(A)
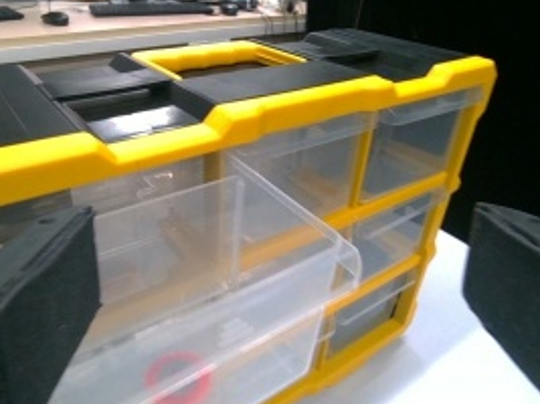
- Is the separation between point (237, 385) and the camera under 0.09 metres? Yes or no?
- No.
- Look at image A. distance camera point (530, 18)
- 1.03 metres.
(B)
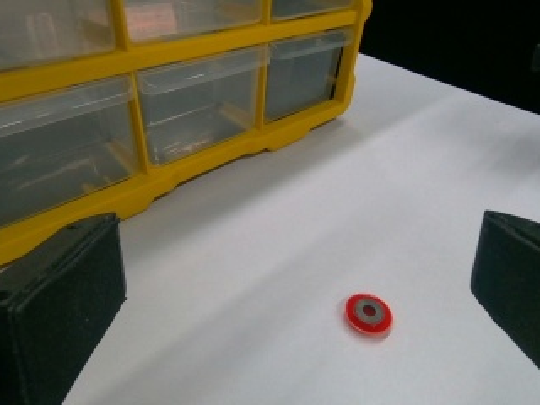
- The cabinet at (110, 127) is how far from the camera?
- 0.25 metres.
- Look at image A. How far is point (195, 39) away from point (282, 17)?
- 0.36 metres.
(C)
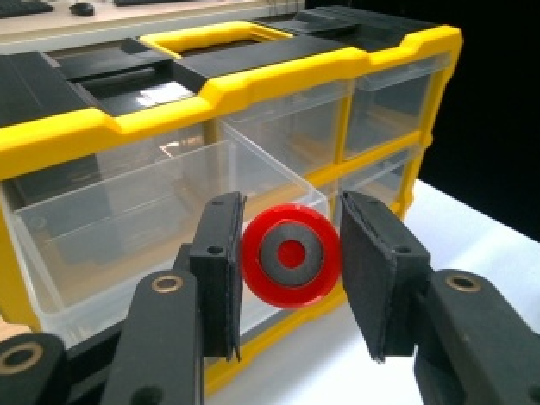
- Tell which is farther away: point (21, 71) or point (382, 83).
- Point (382, 83).
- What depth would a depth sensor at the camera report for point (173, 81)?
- 0.24 metres.
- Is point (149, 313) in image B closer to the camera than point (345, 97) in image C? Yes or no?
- Yes.
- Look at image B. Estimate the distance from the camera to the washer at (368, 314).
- 0.23 metres.
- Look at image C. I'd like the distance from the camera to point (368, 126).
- 0.34 metres.
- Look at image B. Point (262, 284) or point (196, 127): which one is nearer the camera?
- Point (262, 284).
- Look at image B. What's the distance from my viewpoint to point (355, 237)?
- 0.29 metres.
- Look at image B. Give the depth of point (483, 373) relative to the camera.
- 0.21 metres.
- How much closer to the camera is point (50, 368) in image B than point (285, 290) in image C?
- 0.03 metres.
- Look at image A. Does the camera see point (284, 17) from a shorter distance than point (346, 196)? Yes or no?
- No.
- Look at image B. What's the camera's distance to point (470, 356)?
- 0.22 metres.
